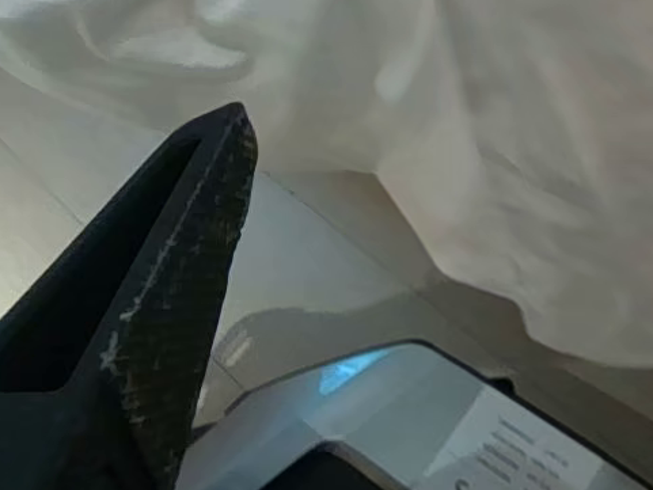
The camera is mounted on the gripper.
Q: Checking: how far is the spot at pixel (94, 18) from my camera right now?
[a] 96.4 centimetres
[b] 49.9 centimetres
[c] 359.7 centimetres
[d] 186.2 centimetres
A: b
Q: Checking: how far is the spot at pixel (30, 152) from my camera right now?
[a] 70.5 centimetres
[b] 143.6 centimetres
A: b
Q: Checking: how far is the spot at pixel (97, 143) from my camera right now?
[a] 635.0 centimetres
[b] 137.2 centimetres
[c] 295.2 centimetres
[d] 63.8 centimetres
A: b
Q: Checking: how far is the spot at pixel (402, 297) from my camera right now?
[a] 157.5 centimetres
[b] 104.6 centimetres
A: b
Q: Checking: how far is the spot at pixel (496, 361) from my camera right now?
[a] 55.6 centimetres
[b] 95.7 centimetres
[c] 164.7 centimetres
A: b
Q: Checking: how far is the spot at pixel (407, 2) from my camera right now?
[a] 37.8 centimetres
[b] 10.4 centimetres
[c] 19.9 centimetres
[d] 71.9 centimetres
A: a
